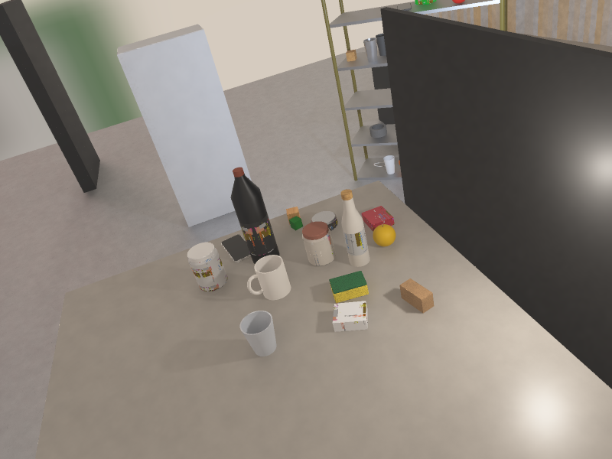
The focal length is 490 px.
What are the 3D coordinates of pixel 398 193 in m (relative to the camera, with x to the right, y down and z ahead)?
(0.546, -0.213, 2.886)

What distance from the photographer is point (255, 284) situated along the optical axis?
1440 millimetres

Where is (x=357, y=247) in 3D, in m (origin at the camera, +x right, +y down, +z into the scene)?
(0.144, 0.050, 1.368)

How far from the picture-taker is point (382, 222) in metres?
1.523

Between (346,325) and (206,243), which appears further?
(206,243)

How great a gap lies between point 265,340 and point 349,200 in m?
0.423

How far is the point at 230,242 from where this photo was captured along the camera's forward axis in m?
1.650

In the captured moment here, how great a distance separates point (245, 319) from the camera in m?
1.198

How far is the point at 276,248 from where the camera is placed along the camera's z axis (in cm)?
151.6

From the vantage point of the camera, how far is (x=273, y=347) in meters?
1.196

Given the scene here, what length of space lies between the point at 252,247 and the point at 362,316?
1.447 ft

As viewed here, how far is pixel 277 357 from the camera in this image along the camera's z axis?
118.5 cm

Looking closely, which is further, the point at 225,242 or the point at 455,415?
the point at 225,242

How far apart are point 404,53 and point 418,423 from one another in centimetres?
104.1

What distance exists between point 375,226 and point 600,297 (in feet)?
2.157

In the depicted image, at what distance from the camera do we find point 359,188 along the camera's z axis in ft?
5.828

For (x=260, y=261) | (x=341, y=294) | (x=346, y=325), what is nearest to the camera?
(x=346, y=325)
